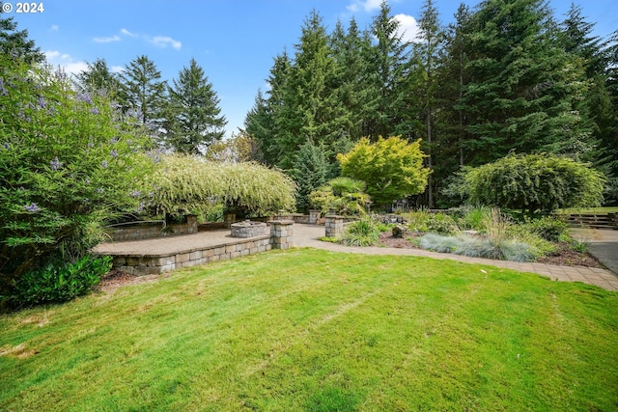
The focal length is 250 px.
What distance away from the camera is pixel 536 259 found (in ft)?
17.2

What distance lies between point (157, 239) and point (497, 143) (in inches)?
708

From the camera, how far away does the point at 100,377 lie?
1934 millimetres

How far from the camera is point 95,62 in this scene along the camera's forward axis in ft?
71.3

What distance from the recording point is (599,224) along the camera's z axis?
11766 mm

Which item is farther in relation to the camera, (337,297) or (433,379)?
(337,297)

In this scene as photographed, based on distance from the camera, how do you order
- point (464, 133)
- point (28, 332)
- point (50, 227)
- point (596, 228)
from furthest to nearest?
point (464, 133)
point (596, 228)
point (50, 227)
point (28, 332)

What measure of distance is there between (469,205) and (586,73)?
2096cm

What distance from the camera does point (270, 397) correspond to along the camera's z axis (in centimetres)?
171

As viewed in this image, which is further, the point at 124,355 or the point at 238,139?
the point at 238,139

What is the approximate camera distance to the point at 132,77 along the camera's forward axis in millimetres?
23219

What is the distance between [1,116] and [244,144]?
2036 cm

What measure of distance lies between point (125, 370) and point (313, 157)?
40.6 ft

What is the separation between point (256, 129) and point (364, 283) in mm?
21234

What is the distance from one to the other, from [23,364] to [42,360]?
0.42 feet

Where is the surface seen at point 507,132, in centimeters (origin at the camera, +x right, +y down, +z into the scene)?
(1160, -429, 1457)

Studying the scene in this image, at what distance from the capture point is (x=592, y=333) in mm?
2480

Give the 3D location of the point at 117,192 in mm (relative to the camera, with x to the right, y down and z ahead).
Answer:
(-2603, -184, 3383)

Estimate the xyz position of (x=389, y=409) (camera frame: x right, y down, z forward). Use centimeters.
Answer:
(52, 131, 161)

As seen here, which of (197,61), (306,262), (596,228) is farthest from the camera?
(197,61)

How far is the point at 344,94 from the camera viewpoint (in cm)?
1836

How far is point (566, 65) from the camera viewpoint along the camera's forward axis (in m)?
14.3

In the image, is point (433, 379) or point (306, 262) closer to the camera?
point (433, 379)
